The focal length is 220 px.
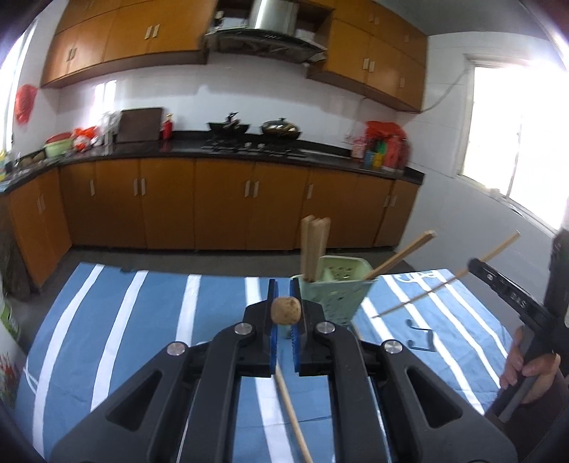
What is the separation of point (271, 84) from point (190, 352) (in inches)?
78.90

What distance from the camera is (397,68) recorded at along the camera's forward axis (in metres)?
1.359

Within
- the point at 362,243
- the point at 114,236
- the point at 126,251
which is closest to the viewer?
the point at 114,236

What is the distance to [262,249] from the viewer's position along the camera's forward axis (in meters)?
1.676

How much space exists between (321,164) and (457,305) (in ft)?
3.995

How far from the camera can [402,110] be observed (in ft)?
6.043

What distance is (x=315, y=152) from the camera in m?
1.867

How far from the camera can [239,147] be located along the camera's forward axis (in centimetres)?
140.5

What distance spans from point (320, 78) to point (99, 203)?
2.017 meters

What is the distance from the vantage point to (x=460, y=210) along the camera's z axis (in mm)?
1356

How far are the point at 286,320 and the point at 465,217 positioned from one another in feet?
6.295

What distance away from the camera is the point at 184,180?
49.57 inches

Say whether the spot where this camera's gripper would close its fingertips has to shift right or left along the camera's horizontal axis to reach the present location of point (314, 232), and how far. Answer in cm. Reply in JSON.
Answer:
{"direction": "right", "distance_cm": 3.0}

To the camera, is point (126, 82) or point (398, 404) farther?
point (126, 82)

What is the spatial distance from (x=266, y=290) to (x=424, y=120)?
220.3 cm

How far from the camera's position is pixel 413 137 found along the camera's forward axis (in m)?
1.791

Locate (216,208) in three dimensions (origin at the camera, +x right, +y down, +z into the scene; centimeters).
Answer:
(-45.1, -16.0, 141.3)

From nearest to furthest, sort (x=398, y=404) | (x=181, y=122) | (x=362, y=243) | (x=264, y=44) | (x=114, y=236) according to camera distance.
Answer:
1. (x=398, y=404)
2. (x=264, y=44)
3. (x=114, y=236)
4. (x=181, y=122)
5. (x=362, y=243)

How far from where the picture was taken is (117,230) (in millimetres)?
1261

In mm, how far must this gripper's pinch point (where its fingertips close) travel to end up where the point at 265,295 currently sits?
345

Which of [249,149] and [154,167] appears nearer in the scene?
[154,167]

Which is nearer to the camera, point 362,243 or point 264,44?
point 264,44

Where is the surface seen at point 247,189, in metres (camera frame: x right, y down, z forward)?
(-0.239, -0.283, 1.405)

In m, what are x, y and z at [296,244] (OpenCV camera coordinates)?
(0.097, 0.095, 1.729)

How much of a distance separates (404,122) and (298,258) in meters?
1.825

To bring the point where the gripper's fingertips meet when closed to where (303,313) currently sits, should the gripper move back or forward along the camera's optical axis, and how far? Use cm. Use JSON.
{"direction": "back", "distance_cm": 4.2}

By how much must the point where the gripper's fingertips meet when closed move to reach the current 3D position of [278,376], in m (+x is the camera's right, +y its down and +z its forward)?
(-0.008, 0.191, 0.159)
